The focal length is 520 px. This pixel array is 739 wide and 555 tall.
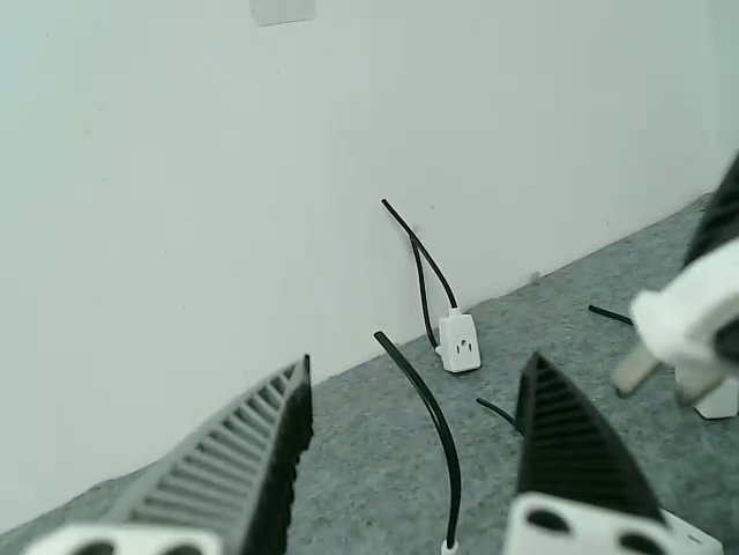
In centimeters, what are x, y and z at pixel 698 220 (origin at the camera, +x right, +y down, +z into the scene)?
(41.3, -7.3, 65.3)

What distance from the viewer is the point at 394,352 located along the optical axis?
268mm

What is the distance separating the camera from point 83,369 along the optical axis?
1.484 feet

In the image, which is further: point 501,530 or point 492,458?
point 492,458

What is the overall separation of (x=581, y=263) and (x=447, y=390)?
0.905 feet

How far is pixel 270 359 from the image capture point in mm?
519

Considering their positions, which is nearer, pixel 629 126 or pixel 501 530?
pixel 501 530

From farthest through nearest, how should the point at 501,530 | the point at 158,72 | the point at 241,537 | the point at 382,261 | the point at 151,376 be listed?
1. the point at 382,261
2. the point at 151,376
3. the point at 158,72
4. the point at 501,530
5. the point at 241,537

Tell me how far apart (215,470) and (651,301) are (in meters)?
0.081

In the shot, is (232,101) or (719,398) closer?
(719,398)

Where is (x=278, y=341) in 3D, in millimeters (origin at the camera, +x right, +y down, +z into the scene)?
(-88, 63, 518)

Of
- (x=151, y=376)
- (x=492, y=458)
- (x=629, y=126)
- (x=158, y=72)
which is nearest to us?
(x=492, y=458)

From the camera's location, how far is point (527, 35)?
54.5cm

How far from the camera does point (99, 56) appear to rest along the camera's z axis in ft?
1.324

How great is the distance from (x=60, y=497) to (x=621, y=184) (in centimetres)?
69.3

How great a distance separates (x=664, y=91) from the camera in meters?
0.640

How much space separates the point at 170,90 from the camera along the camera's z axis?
0.429 metres

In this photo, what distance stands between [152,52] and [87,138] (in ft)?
0.281

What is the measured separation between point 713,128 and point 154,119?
2.246ft

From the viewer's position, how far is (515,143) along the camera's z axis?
1.877ft

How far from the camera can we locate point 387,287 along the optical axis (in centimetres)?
55.1

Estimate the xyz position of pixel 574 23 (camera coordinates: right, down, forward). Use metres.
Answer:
(0.224, -0.274, 0.564)

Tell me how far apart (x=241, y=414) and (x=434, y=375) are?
41.1cm
